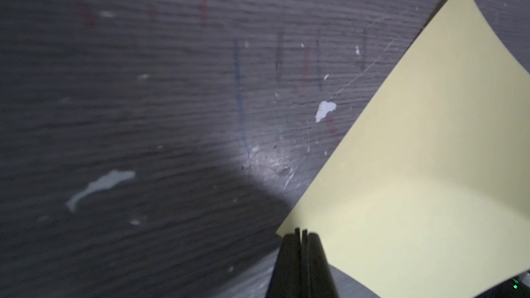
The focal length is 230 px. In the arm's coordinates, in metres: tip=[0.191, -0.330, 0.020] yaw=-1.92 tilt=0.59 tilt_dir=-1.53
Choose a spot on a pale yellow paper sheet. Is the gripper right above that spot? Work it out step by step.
Pale yellow paper sheet: pixel (447, 148)
Where the gripper would land: (284, 240)
Offset right in the picture ≈ 0.091 m
Offset up in the picture ≈ 0.027 m
Picture right, in the arm's axes = (cos(yaw), sin(yaw)) = (cos(-1.92), sin(-1.92)) = (-0.342, -0.940)
Picture up, in the arm's axes = (-sin(yaw), cos(yaw)) = (0.940, -0.342)
Move = offset right * picture right + offset up * picture up = 0.091 * (-0.342, -0.940) + 0.027 * (0.940, -0.342) = (-0.006, -0.095) m
Goal = tip + move = (0.191, -0.330) + (-0.006, -0.095) = (0.185, -0.425) m
Length of the move = sqrt((-0.006)^2 + (-0.095)^2) = 0.095 m
Lined up (within 0.02 m)? 0.095 >= 0.02, so no
